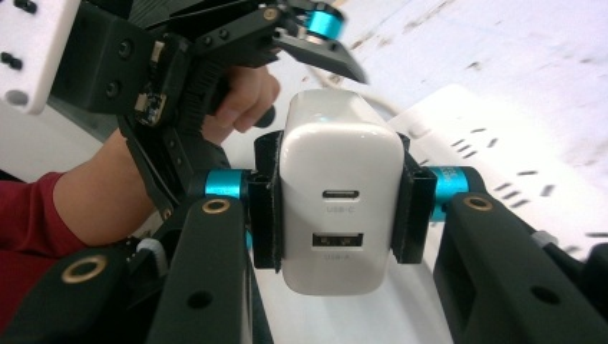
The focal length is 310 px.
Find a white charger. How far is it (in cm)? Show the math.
Pixel: (340, 158)
Opposite edges: (283, 192), (397, 192)
Span in pixels = 397 − 283 = 114 px
Actual span ≈ 3.3 cm
Depth = focal length × actual span ÷ span in pixels = 310 × 3.3 ÷ 114 = 9.0 cm
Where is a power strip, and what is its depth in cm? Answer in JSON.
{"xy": [463, 132], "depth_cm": 20.1}
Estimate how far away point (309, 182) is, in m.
0.088
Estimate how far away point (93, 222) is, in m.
0.336
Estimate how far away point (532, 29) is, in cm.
26.4
